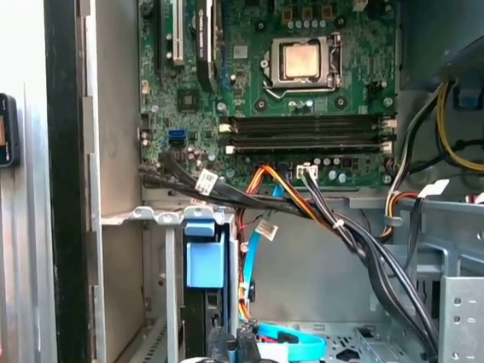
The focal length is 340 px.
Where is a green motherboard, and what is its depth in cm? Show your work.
Pixel: (293, 90)
Edge pixels: (141, 94), (394, 94)
Size in pixels = 394 - 141 = 253 px
Physical size ≈ 24.2 cm
Depth = focal length · physical size / size in pixels = 340 · 24.2 / 253 = 32.5 cm
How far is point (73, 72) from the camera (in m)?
0.18
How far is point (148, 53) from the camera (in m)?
0.33
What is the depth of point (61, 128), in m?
0.18
